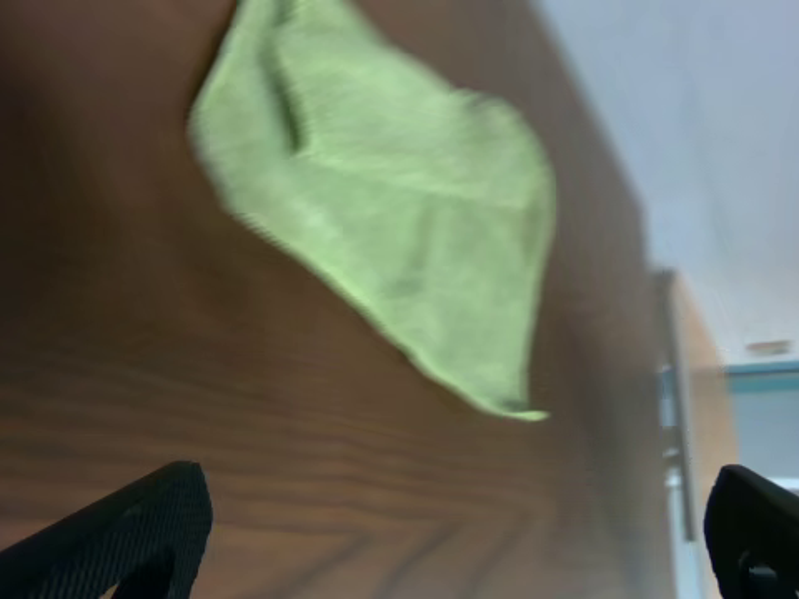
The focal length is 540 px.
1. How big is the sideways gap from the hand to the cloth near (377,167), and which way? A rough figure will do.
left: 4 centimetres
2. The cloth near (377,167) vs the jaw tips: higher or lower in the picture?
higher
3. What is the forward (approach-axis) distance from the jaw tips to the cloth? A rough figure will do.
20 centimetres
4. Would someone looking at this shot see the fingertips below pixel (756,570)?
no
